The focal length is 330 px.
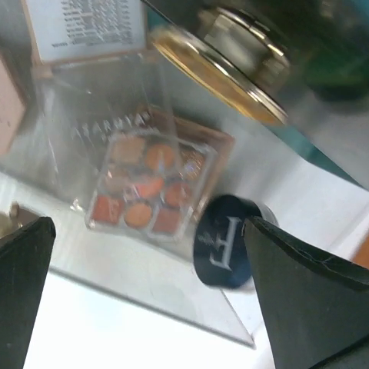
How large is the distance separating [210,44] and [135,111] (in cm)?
12.7

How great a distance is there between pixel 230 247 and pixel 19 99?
15.1cm

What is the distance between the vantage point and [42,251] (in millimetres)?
129

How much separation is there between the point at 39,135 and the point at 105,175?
0.154ft

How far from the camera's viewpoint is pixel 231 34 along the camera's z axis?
0.264 feet

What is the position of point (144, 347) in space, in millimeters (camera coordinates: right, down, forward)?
(-37, 146, 295)

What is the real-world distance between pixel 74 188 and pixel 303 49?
0.173 m

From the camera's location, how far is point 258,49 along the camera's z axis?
0.082 m

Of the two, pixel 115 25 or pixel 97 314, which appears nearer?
pixel 115 25

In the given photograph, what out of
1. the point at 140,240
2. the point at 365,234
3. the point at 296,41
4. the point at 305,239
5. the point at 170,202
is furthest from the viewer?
the point at 365,234

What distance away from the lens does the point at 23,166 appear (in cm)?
19.8

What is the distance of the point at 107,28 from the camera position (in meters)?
0.186

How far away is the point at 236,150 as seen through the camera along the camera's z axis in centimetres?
24.9

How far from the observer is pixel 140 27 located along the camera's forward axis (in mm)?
192

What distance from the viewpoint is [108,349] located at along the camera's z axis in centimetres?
28.2

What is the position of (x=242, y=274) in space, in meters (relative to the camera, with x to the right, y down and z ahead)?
(0.035, 0.056, 0.209)

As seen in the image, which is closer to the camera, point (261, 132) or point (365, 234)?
point (261, 132)
